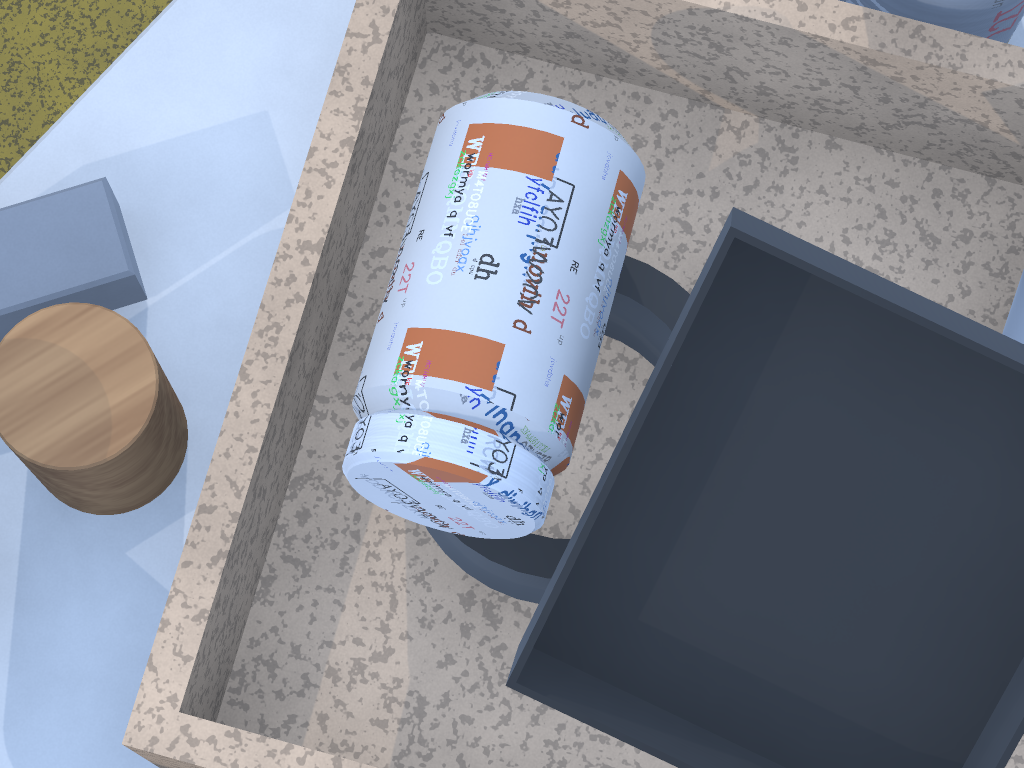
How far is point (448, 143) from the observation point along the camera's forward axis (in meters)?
0.628

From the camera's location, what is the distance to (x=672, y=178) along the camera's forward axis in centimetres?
72.8

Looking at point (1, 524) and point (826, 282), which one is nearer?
point (826, 282)

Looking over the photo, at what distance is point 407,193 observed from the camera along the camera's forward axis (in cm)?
72.6

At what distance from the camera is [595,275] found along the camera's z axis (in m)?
0.617

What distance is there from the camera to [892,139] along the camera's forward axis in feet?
2.368

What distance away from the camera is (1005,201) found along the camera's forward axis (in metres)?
0.727

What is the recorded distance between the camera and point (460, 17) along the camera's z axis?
0.722m

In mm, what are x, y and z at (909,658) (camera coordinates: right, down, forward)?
(111, 76, 638)

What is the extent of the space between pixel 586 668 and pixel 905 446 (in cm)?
11.0

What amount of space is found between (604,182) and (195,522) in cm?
14.5

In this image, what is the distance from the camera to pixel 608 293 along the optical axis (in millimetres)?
625

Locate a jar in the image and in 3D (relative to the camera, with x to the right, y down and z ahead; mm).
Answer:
[494, 315], at (-5, -18, 598)

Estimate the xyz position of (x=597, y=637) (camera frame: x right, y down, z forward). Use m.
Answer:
(0.024, 0.072, 0.647)

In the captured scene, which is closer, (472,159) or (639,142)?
(472,159)

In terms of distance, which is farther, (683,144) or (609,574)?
(683,144)

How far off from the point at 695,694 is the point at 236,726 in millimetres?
140

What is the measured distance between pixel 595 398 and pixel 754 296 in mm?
102
